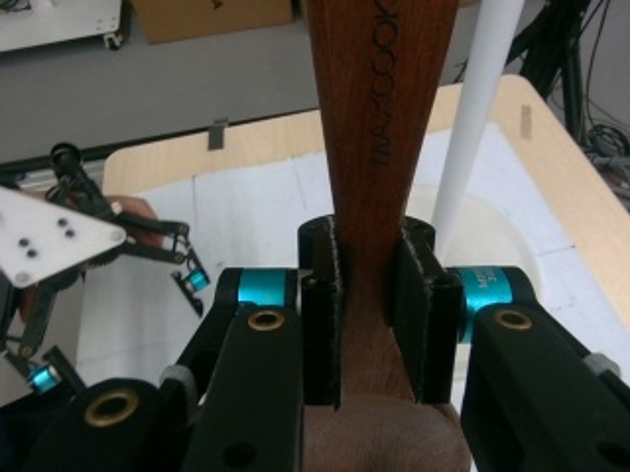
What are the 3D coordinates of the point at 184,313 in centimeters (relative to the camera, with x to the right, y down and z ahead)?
(-12.8, 7.6, 42.0)

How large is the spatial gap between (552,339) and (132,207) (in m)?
0.302

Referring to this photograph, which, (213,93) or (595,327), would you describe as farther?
(213,93)

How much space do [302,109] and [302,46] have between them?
362 millimetres

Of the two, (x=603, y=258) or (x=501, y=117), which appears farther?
(x=501, y=117)

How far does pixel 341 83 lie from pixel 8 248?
233 millimetres

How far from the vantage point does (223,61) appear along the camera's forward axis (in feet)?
5.467

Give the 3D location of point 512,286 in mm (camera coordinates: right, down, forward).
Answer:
(37, 9, 80)

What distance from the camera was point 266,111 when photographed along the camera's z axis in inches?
58.96

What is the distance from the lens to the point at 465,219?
0.444 meters

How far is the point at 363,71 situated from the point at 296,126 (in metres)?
0.526

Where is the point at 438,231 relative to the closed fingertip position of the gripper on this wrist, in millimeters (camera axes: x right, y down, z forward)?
(93, -11, 243)

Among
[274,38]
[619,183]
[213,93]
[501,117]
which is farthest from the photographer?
[274,38]

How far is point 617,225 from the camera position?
0.460 metres

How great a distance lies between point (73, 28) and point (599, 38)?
2056 millimetres

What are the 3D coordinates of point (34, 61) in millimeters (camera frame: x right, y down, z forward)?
(-1165, -725, 1774)

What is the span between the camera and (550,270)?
16.44 inches

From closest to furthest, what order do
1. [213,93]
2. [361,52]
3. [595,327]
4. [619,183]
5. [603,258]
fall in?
[361,52] < [595,327] < [603,258] < [619,183] < [213,93]

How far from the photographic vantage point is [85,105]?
159.1 centimetres

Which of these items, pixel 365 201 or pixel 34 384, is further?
pixel 34 384

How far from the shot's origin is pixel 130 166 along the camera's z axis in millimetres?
562

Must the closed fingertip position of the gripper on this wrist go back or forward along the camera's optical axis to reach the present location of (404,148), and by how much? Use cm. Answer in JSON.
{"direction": "back", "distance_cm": 3.6}

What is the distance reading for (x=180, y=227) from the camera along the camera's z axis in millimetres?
308

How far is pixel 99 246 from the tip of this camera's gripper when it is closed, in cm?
18.9

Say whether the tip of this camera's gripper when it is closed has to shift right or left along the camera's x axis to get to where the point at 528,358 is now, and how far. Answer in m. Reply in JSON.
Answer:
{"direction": "right", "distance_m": 0.020}

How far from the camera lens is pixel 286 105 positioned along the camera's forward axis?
1.508 m

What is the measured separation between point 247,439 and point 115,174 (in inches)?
22.77
